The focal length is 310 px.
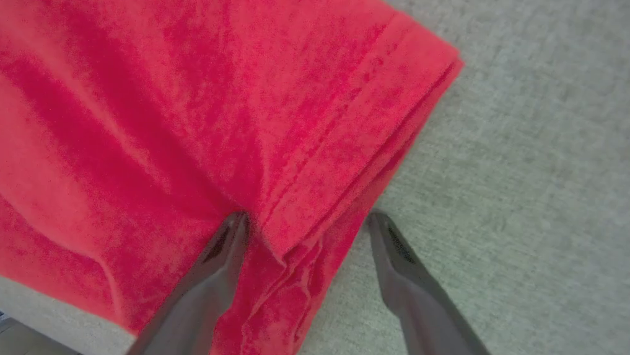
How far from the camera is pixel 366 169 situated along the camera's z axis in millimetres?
85

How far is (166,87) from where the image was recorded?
0.292ft

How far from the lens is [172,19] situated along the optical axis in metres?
0.084

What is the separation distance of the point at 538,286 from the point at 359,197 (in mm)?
63

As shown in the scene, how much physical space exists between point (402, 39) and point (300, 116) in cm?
3.2

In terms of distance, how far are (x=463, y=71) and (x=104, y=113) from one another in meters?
0.104

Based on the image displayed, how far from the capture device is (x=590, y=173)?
0.083 m

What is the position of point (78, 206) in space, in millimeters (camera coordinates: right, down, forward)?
(-72, 9, 90)

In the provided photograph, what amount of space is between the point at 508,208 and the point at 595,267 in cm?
3.4

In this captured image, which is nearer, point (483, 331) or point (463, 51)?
point (463, 51)

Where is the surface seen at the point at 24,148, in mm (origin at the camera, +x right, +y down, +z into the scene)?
(-92, -9, 92)

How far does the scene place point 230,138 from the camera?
0.090 m

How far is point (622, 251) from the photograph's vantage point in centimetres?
8.8

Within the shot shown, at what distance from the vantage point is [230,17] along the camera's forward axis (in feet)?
0.270

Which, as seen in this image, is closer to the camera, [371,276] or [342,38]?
[342,38]

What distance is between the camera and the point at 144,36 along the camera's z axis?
0.086m

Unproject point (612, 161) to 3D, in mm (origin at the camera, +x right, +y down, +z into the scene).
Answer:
(82, -4, 82)

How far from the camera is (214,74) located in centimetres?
8.7

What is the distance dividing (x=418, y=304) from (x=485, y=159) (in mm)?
45

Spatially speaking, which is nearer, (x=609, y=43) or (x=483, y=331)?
(x=609, y=43)

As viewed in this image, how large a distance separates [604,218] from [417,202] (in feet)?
0.175
